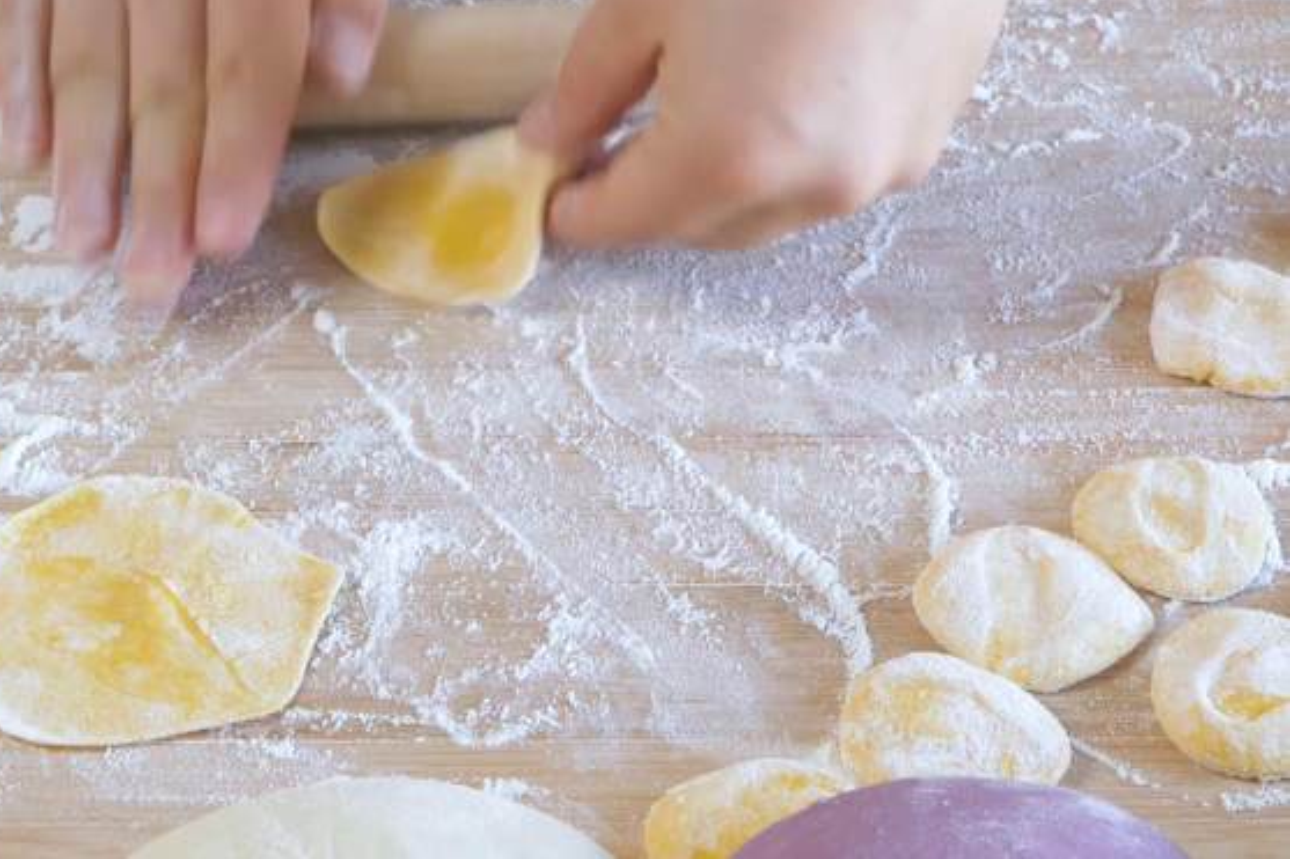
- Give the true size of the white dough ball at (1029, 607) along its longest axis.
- about 5 centimeters
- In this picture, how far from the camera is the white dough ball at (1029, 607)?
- about 58 centimeters
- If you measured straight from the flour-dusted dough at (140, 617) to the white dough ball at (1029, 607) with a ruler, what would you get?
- about 19 centimeters
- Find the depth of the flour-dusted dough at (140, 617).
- about 59 centimeters
